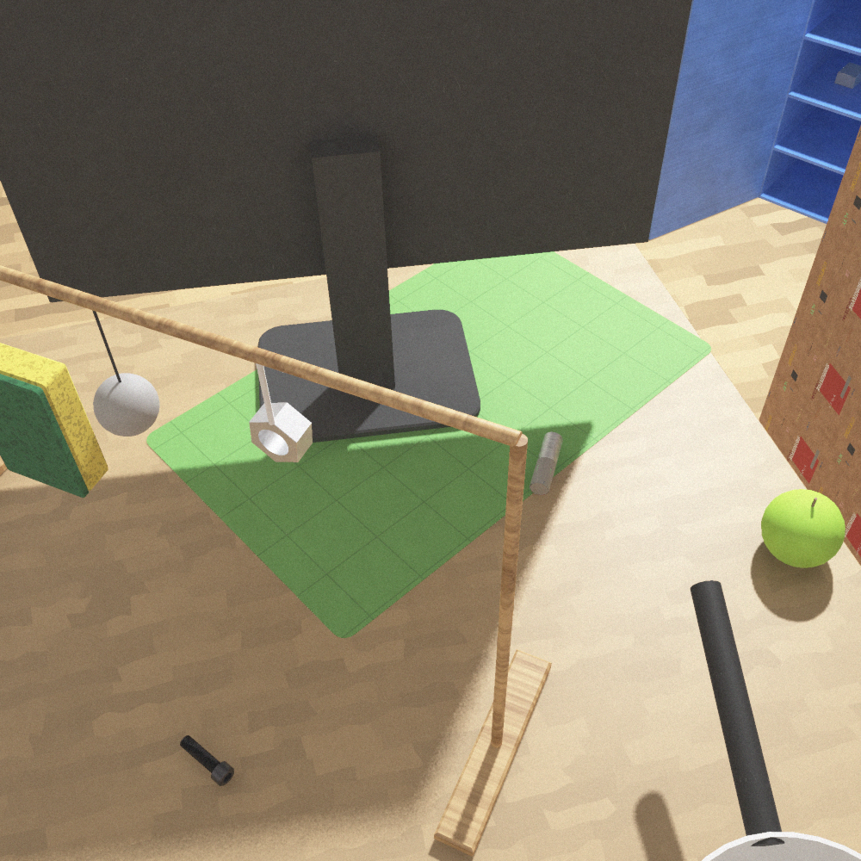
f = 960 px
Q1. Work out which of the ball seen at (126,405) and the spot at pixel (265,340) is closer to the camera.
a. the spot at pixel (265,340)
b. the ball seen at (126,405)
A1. b

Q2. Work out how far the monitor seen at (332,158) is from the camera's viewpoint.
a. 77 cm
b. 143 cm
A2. a

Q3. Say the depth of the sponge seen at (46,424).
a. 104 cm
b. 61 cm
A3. b

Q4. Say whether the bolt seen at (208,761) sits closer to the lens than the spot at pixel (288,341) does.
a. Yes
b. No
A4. a

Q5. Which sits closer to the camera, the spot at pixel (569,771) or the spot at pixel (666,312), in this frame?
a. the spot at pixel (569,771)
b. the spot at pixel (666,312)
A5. a

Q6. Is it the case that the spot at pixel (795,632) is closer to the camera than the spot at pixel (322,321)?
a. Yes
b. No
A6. a

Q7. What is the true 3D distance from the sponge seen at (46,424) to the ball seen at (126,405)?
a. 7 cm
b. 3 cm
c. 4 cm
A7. a

